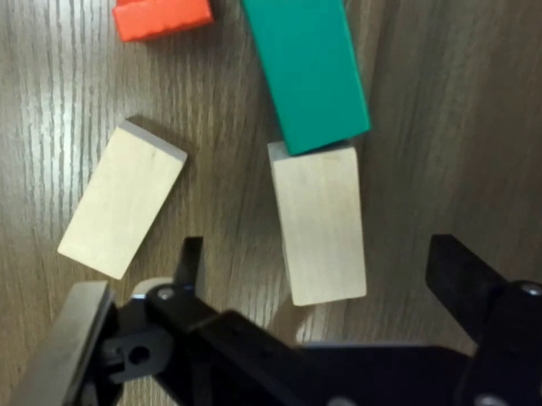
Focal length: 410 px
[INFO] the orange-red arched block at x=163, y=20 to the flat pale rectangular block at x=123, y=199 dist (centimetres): 6.9
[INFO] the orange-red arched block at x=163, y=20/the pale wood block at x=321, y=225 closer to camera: orange-red arched block
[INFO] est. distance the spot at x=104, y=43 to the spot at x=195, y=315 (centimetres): 11.2
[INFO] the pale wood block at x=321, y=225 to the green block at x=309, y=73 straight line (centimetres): 5.8
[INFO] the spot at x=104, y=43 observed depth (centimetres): 15.3
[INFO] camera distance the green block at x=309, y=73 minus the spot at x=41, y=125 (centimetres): -2.2
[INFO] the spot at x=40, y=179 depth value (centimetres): 16.9
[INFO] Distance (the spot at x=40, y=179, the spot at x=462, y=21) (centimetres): 17.8
